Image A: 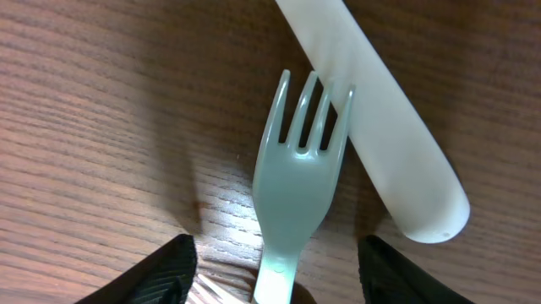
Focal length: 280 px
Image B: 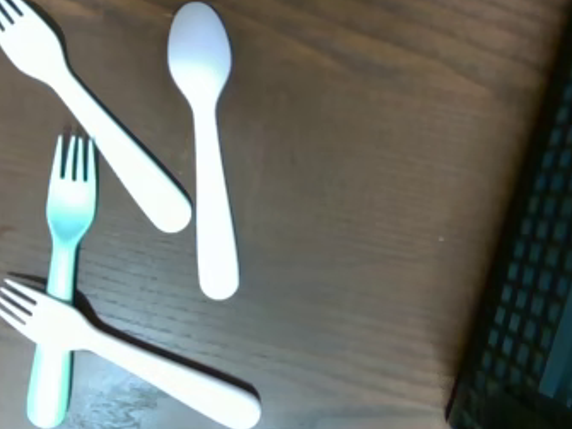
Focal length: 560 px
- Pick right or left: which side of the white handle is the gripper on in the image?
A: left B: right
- B
